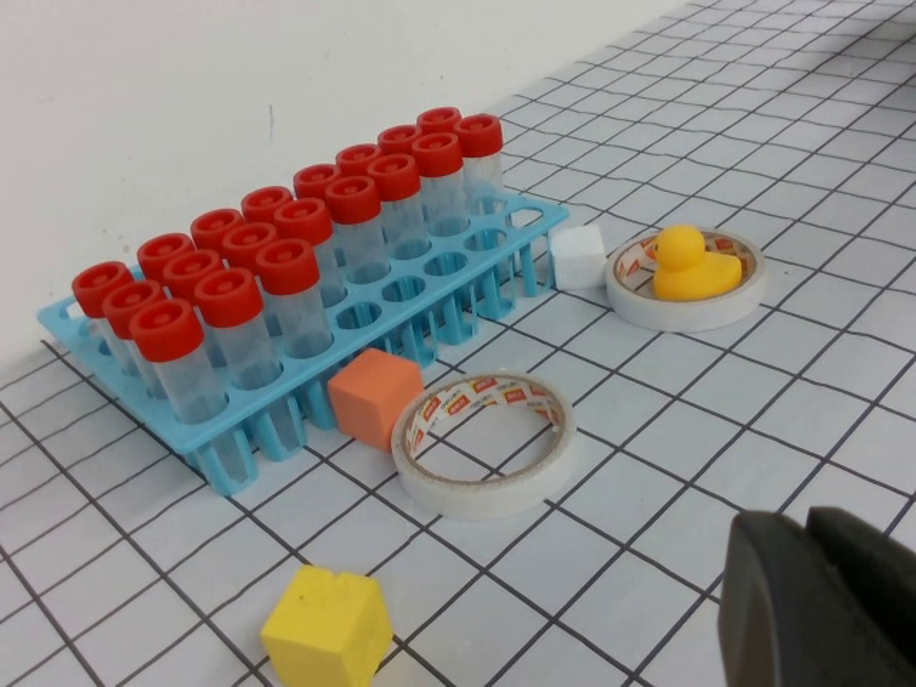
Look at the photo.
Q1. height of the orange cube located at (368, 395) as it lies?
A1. ~3.7 centimeters

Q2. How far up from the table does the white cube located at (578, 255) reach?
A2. ~2.9 centimeters

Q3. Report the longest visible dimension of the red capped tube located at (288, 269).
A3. ~6.3 centimeters

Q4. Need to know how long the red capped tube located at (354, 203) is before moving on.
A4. ~5.9 centimeters

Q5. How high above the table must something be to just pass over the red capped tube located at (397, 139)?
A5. ~10.9 centimeters

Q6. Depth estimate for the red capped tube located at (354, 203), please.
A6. ~46.6 centimeters

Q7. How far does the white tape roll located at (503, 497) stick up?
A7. ~1.7 centimeters

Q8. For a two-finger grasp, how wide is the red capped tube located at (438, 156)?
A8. ~2.6 centimeters

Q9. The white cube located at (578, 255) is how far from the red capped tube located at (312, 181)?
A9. ~16.8 centimeters

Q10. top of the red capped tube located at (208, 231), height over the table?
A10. ~10.9 centimeters

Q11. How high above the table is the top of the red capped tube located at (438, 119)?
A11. ~10.8 centimeters

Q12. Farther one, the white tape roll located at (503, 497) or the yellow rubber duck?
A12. The yellow rubber duck

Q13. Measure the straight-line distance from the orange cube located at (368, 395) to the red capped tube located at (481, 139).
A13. ~17.5 centimeters

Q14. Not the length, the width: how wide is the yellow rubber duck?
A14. ~4.7 centimeters

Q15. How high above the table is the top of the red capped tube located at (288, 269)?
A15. ~10.6 centimeters

